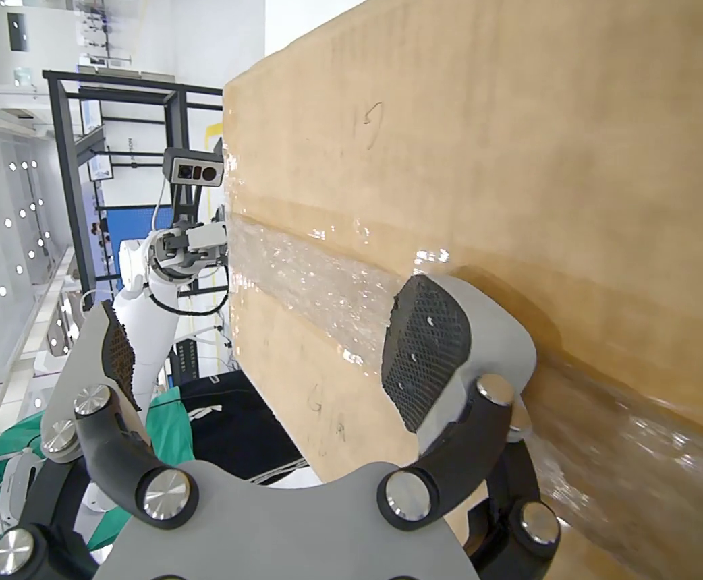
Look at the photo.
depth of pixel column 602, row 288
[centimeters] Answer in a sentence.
The distance from the camera to pixel column 602, row 288 is 7.5 cm.
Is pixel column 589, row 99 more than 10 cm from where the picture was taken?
No
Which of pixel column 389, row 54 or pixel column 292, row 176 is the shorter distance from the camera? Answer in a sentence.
Measured from the camera, the closer of pixel column 389, row 54 and pixel column 292, row 176 is pixel column 389, row 54.
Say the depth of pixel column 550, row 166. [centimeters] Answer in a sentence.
The z-distance from the camera to pixel column 550, row 166 is 7.7 cm.
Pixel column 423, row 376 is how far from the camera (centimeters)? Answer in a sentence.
The z-distance from the camera to pixel column 423, row 376 is 8.9 cm.
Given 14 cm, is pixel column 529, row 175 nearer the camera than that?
Yes
